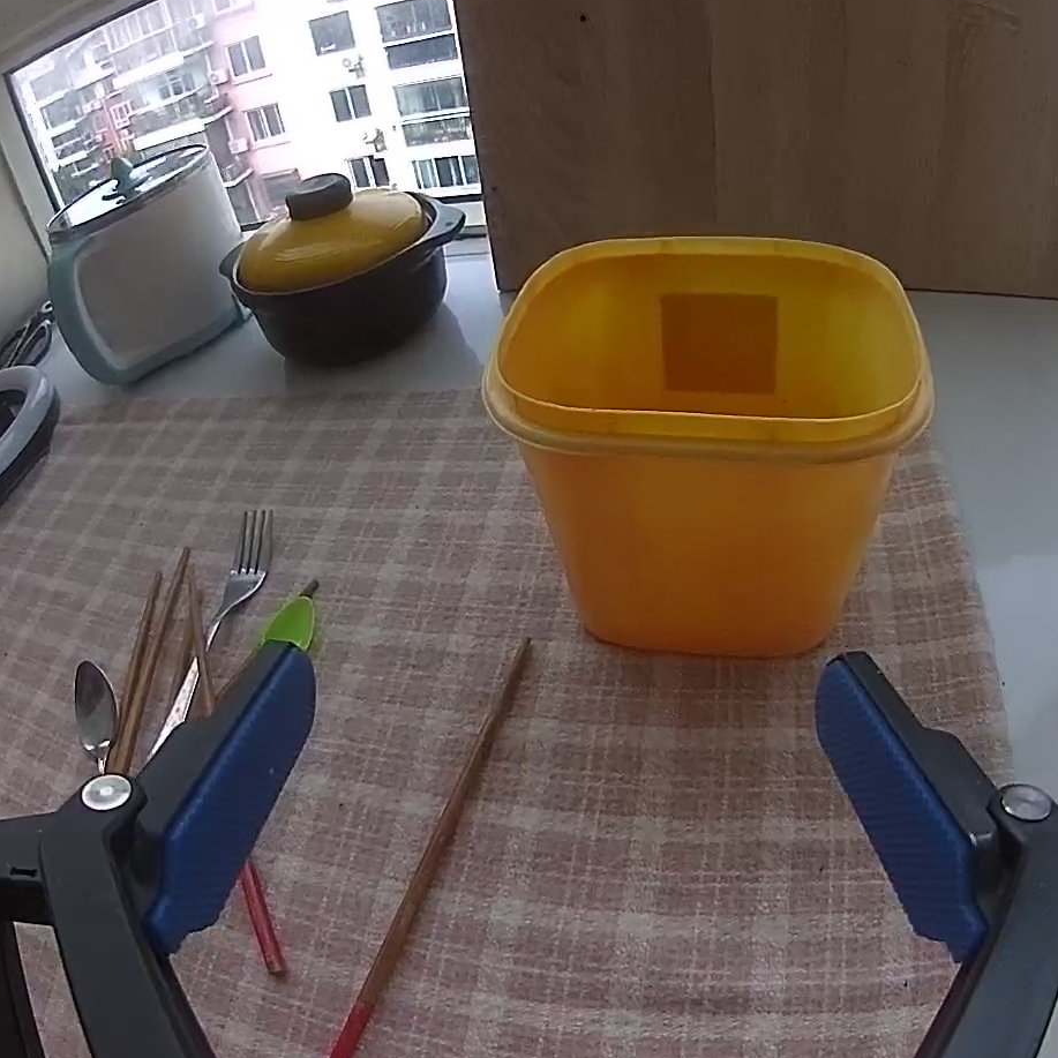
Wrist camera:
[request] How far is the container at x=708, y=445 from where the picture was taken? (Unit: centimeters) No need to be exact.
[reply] Approx. 19 cm
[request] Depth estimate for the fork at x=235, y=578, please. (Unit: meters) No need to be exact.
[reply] Approx. 0.36 m
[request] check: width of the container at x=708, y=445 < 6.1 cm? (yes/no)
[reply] No
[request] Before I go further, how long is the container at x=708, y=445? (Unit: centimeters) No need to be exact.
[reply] Approx. 17 cm
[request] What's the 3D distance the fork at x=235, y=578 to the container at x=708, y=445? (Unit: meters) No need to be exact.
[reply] Approx. 0.29 m
